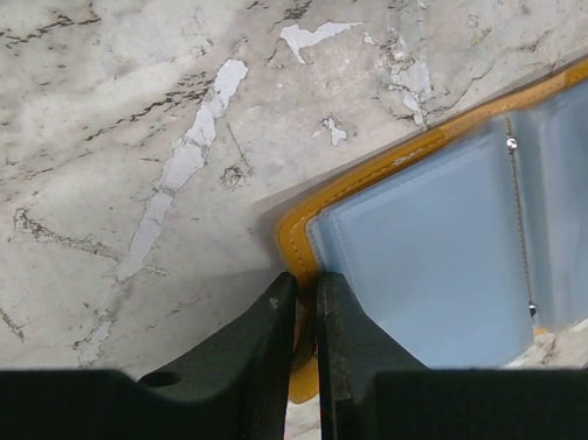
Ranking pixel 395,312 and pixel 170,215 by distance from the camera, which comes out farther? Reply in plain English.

It's pixel 395,312.

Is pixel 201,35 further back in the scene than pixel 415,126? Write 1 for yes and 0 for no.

0

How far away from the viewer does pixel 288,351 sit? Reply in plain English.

Close to 118 mm.

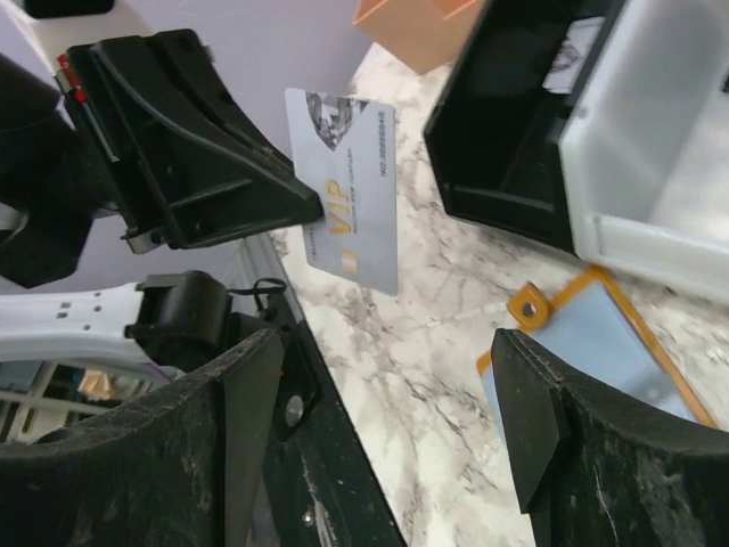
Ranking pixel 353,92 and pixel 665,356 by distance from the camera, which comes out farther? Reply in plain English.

It's pixel 353,92.

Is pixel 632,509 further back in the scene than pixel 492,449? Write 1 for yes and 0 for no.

0

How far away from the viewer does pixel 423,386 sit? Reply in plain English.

Close to 360 mm.

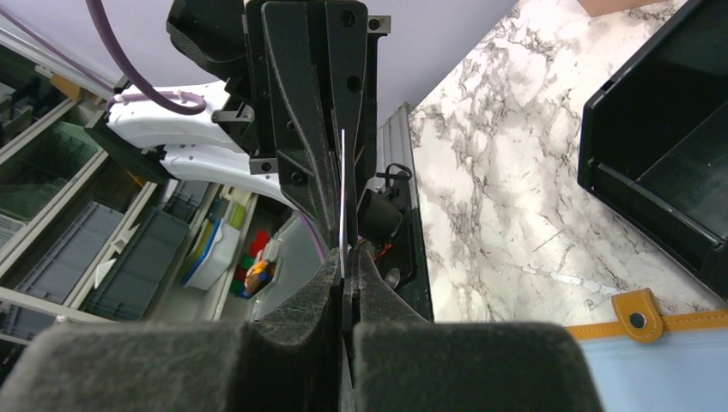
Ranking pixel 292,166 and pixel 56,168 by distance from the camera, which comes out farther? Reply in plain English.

It's pixel 56,168.

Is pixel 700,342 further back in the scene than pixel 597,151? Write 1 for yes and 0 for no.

0

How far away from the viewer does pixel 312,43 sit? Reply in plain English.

Close to 184 mm.

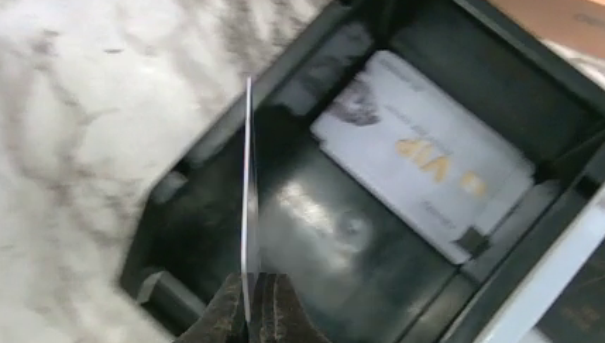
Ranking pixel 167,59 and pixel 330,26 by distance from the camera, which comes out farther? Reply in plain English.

It's pixel 167,59.

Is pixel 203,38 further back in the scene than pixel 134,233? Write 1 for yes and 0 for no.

1

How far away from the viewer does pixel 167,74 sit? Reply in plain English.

Close to 315 mm.

